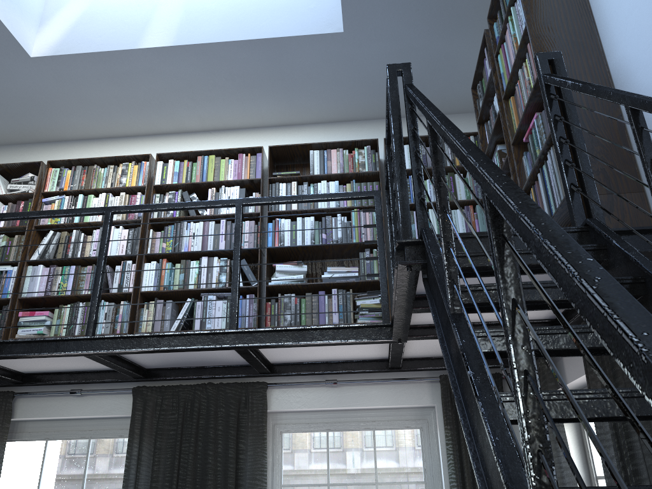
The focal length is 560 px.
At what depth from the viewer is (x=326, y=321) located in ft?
12.5

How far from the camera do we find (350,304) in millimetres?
3837

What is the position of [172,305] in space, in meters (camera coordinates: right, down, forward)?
(-1.08, 0.59, 3.97)

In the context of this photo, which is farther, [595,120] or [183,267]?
[183,267]

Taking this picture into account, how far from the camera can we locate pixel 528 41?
8.55ft

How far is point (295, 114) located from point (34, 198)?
2.16 m

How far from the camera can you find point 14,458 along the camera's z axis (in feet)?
13.1

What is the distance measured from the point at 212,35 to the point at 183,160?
1073 millimetres

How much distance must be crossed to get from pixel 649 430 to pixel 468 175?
7.76 feet

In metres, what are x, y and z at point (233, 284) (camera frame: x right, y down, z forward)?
(-0.53, 0.36, 3.26)

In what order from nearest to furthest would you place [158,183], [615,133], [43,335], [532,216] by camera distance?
[532,216] → [615,133] → [43,335] → [158,183]

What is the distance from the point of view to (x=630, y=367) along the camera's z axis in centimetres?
43

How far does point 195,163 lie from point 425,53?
6.34 ft

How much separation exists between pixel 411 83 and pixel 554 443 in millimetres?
2117

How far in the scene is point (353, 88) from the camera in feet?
14.4

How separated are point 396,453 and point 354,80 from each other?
8.85 feet

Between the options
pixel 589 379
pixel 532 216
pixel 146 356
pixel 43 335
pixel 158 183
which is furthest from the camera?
pixel 158 183

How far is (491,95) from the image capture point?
11.2 ft

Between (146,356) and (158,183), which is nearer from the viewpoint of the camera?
(146,356)

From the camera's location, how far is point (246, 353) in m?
3.30

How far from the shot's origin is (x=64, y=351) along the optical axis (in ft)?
10.4

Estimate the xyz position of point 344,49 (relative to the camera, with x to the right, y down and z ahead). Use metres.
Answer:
(0.13, -1.22, 4.00)

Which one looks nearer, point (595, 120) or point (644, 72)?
point (644, 72)
